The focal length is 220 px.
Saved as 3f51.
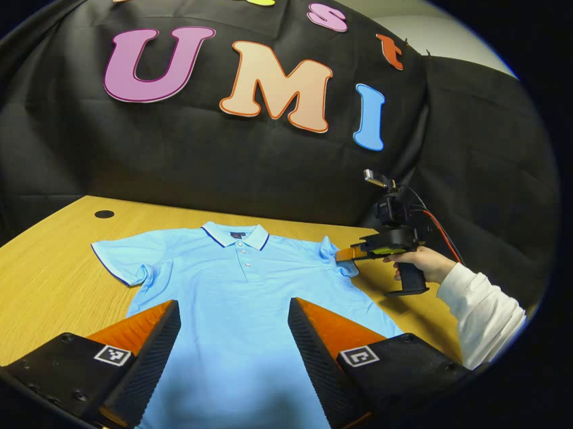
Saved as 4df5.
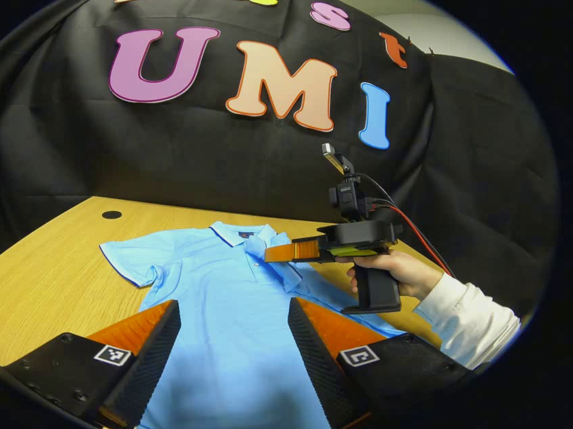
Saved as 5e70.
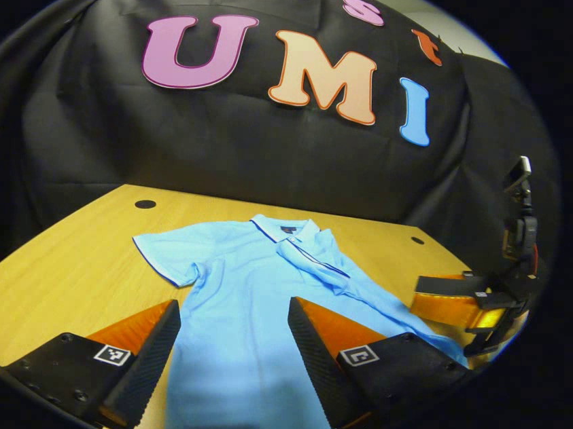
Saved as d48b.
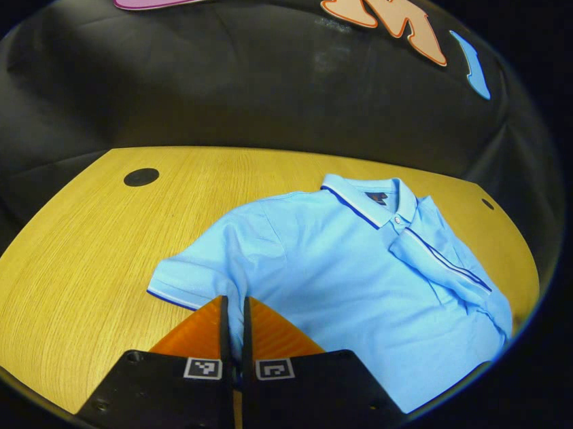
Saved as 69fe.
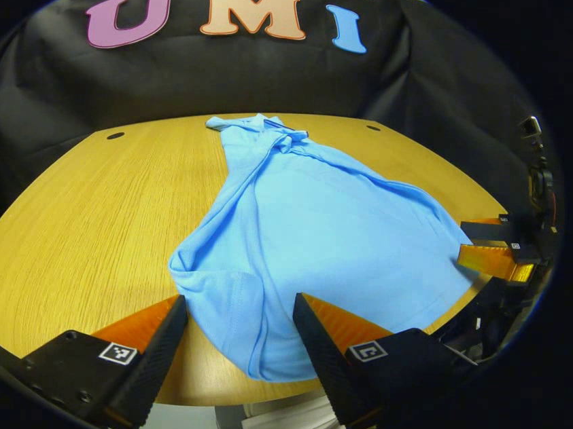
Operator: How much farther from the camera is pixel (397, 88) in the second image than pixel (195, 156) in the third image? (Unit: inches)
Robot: 4.4 in
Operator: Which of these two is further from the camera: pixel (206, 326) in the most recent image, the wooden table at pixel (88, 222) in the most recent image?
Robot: The wooden table at pixel (88, 222) in the most recent image
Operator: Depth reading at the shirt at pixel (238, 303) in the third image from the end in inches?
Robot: 9.4 in
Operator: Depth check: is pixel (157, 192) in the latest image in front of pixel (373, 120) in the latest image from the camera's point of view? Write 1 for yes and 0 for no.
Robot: 1
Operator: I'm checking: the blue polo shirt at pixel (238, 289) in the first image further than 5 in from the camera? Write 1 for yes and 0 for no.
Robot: 1
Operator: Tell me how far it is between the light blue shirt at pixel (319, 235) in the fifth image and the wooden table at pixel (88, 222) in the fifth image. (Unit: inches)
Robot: 10.1 in
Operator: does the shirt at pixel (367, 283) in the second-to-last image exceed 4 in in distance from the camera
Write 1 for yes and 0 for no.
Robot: 1
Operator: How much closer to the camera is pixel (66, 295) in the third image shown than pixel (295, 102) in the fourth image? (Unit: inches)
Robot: 7.3 in
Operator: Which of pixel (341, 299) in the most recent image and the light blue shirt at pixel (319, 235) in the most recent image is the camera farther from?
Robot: The light blue shirt at pixel (319, 235) in the most recent image
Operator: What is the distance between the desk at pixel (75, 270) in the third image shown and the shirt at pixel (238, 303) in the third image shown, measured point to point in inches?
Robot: 9.0 in
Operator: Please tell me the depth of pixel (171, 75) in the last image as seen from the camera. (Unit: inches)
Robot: 17.4 in
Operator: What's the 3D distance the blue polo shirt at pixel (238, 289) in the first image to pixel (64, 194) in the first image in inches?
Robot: 24.7 in
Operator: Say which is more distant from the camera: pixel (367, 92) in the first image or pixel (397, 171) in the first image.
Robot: Pixel (397, 171) in the first image
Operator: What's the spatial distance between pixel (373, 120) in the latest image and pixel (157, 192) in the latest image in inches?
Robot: 34.0 in
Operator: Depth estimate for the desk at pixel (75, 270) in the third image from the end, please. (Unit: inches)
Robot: 6.9 in
